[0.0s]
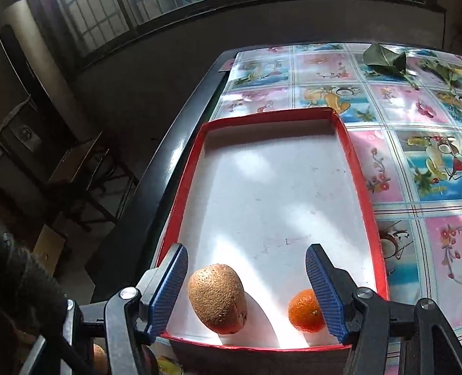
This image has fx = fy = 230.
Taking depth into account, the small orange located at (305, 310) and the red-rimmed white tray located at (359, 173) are 14.9 centimetres apart.
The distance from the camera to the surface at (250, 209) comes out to 26.3 centimetres.
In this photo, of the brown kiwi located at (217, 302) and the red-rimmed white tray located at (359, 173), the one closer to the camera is the brown kiwi.
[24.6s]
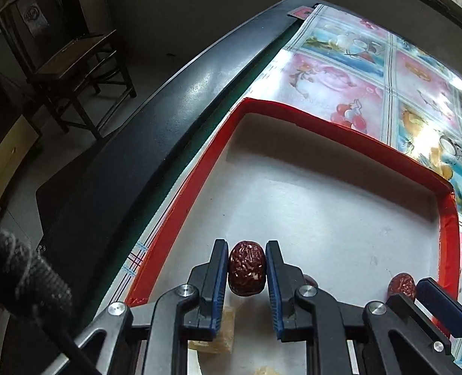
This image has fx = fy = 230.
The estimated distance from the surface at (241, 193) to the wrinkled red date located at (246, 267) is 6.6 centimetres.
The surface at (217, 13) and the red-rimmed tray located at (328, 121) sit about 130.9 centimetres from each other.
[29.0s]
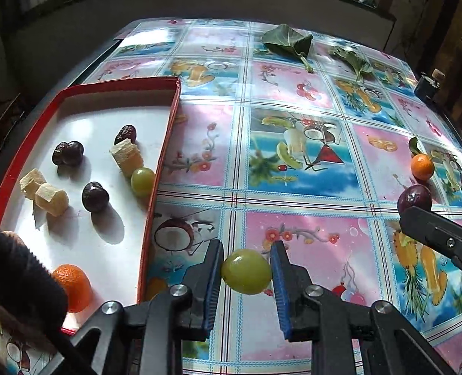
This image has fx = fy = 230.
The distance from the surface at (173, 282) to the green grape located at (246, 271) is 8.5 centimetres.
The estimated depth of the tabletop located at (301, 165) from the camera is 23.8 centimetres.
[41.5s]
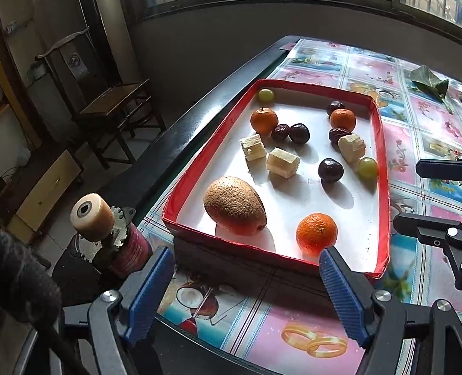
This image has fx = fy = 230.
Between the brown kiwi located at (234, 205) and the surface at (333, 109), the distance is 22.5 centimetres.
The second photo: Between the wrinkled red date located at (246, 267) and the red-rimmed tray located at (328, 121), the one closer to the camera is the wrinkled red date.
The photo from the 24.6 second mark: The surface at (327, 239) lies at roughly 14.6 centimetres from the camera.
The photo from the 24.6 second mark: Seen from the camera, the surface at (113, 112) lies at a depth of 122.5 centimetres.
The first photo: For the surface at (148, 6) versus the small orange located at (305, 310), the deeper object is the surface at (148, 6).
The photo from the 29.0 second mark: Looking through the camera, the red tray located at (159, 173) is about 18.8 centimetres away.
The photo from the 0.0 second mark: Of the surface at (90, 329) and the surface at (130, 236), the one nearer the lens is the surface at (90, 329).
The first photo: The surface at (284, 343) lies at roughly 16.1 centimetres from the camera.
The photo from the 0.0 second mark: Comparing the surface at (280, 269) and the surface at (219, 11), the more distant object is the surface at (219, 11).
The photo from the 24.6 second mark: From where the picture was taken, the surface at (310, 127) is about 16.6 centimetres away.
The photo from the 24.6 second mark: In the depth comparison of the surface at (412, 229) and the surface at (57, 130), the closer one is the surface at (412, 229).
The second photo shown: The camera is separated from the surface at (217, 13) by 105.0 centimetres.
